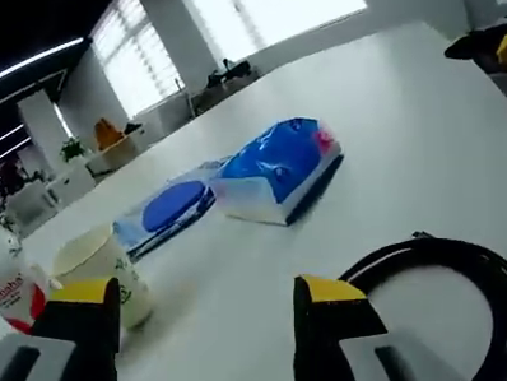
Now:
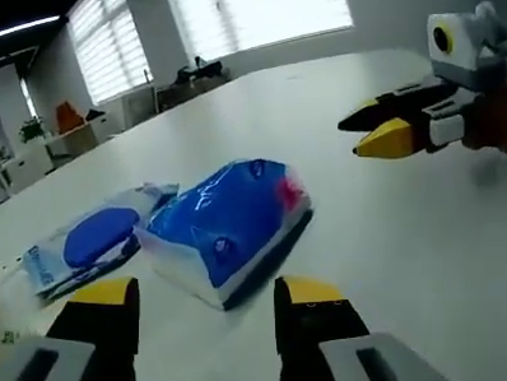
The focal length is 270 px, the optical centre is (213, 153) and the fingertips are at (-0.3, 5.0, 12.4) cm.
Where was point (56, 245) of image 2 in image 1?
[134, 219]
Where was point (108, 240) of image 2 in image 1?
[182, 204]
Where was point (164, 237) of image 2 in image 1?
[237, 176]
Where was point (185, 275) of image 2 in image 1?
[253, 206]
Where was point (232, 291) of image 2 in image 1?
[292, 207]
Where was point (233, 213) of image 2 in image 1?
[285, 152]
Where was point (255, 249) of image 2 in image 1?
[304, 175]
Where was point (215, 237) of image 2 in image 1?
[275, 167]
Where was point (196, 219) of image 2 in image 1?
[261, 156]
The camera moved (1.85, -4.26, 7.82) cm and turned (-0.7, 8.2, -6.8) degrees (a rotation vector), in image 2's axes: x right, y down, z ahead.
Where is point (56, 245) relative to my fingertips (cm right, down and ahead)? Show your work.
In image 1: (134, 219)
Lens distortion: too large to triangulate
Depth ≈ 29.1 cm
Right of the camera ≈ -20.2 cm
Down from the camera ≈ 11.8 cm
From the fingertips = (right, down, depth) - fingertips = (-20.2, 11.8, 29.1) - (-0.3, 5.0, 12.4) = (-19.9, 6.8, 16.7) cm
If I closed now, would that point be between the fingertips? no
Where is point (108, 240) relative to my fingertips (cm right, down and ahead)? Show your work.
In image 1: (182, 204)
Lens distortion: too large to triangulate
Depth ≈ 28.8 cm
Right of the camera ≈ -12.3 cm
Down from the camera ≈ 10.1 cm
From the fingertips = (right, down, depth) - fingertips = (-12.3, 10.1, 28.8) - (-0.3, 5.0, 12.4) = (-12.0, 5.1, 16.4) cm
If I closed now, would that point be between the fingertips? no
